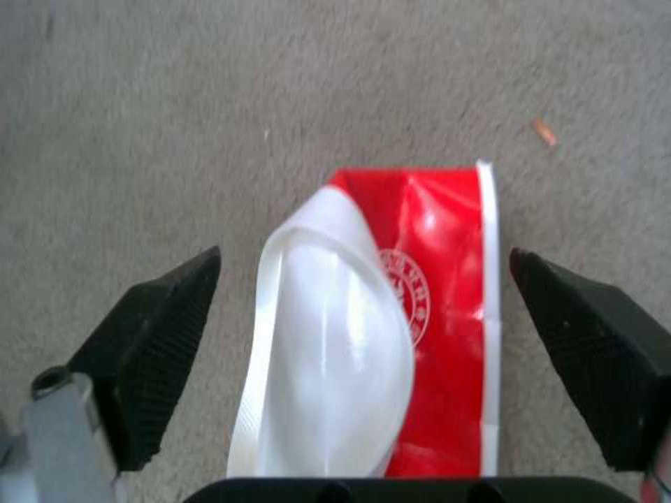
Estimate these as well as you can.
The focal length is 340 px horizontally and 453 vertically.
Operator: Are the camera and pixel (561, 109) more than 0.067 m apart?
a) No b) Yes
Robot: b
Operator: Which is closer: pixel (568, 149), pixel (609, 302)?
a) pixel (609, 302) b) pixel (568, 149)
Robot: a
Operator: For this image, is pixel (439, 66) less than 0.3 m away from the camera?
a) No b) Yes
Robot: b
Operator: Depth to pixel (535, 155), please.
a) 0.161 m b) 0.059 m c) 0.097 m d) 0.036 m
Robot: a
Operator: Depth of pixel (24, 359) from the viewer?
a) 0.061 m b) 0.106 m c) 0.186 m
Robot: c
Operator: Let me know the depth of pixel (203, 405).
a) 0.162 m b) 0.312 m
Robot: a
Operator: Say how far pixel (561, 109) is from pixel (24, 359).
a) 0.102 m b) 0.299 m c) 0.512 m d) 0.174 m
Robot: b
